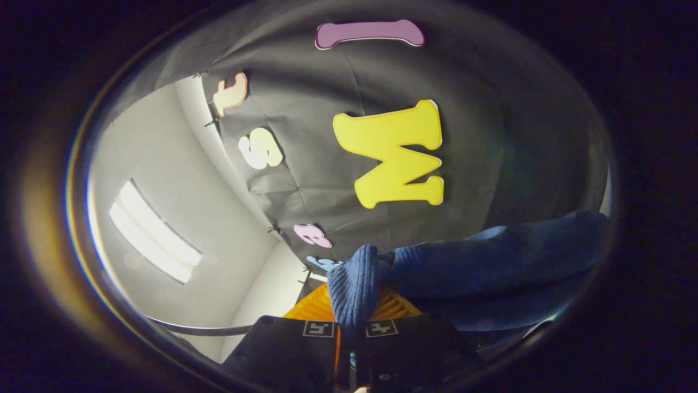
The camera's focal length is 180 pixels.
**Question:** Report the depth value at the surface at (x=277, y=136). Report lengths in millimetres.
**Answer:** 588

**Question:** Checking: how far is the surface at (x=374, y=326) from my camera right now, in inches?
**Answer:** 2.6

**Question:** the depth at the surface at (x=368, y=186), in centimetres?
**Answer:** 56.3

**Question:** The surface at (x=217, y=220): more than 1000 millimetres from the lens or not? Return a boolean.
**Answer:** true

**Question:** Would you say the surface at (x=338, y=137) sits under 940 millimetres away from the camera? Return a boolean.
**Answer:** true

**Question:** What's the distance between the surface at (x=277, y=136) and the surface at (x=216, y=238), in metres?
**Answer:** 1.886

